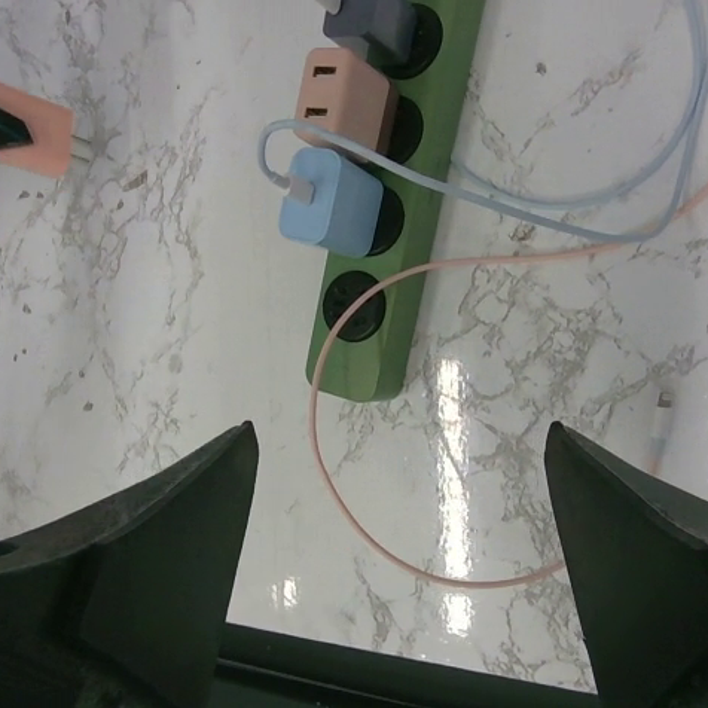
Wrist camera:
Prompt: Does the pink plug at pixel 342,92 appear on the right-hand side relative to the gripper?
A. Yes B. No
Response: B.

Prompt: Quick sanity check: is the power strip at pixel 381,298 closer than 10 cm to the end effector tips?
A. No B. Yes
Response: A.

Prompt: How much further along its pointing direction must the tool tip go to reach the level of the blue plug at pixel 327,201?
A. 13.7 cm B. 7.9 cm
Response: A.

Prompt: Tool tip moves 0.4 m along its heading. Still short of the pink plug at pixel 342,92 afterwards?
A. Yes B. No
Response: B.

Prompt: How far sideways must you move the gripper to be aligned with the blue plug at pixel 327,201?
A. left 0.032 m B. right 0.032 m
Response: A.

